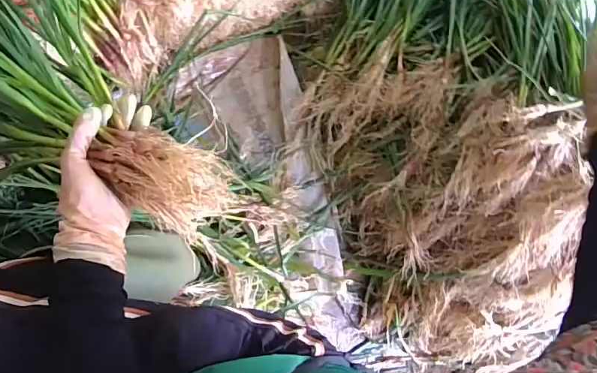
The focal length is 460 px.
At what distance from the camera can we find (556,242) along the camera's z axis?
63.4 centimetres

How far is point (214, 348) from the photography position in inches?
16.69

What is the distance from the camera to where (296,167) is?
2.714 ft

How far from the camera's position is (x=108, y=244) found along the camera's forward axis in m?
0.39

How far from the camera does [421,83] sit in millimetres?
734

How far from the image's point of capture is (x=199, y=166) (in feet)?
1.31

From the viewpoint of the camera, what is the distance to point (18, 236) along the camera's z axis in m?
0.56

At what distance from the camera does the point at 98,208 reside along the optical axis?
1.281ft

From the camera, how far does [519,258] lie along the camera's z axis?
653 mm
